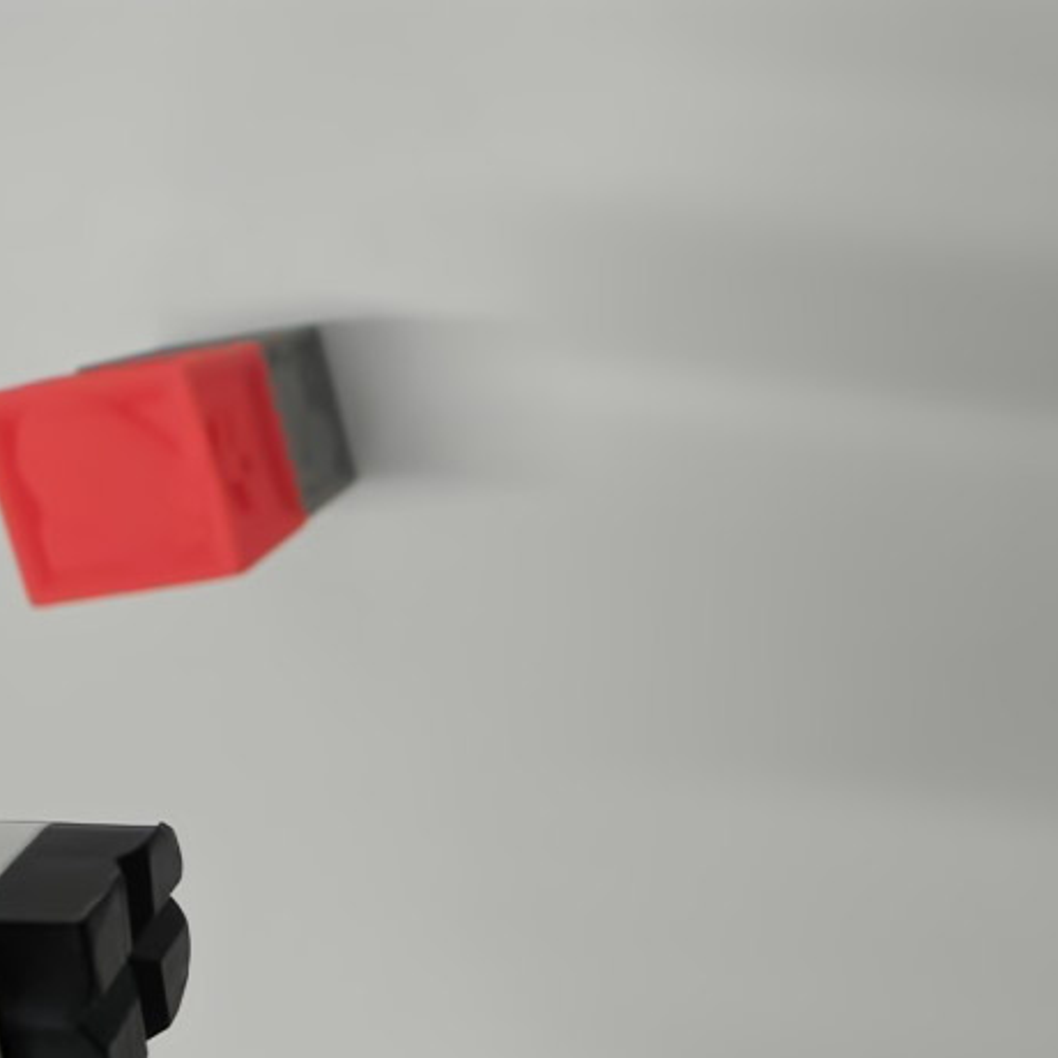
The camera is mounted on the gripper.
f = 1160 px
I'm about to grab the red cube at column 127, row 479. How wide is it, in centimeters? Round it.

7 cm

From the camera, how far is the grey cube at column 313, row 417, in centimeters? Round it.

37 cm

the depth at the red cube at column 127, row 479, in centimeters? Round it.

29 cm

